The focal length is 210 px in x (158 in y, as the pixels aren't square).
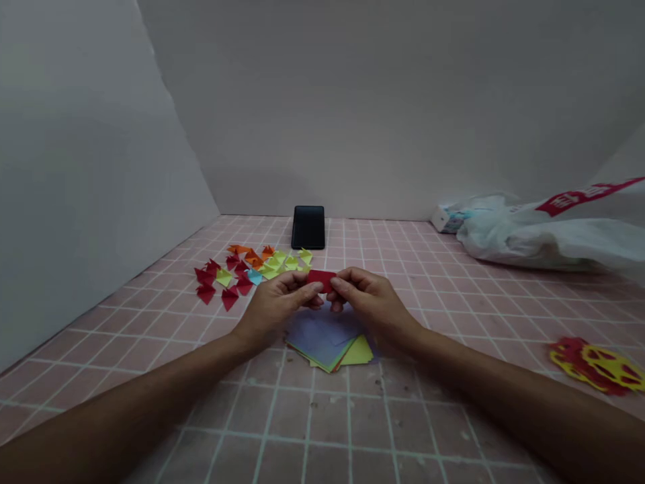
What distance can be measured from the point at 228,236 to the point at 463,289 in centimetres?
53.6

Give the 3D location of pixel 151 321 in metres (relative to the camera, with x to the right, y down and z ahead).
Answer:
(-0.259, 0.161, 0.299)

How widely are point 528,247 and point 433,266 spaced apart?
0.165 metres

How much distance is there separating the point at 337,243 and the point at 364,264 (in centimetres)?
9.9

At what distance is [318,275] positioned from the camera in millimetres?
277

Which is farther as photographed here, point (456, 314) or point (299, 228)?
point (299, 228)

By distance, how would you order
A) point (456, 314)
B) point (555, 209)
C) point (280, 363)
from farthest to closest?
point (555, 209)
point (456, 314)
point (280, 363)

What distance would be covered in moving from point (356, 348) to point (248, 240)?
1.267 ft

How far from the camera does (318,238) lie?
491mm

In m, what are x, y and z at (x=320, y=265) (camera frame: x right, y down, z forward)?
(-0.006, 0.064, 0.427)

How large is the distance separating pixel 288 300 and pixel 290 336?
0.094 metres

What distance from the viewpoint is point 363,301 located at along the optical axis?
0.235 meters

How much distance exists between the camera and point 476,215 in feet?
1.656

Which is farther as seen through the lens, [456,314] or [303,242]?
[303,242]

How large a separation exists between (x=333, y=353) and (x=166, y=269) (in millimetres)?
374

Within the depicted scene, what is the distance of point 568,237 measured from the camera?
0.359 m

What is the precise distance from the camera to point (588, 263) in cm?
41.8

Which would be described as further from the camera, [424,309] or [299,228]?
[299,228]

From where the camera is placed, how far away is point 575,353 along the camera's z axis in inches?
10.96

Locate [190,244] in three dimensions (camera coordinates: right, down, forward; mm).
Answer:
(-321, 9, 491)

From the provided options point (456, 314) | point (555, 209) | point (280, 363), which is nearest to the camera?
point (280, 363)

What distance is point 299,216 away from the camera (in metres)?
0.530

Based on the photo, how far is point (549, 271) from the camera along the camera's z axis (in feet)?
1.427
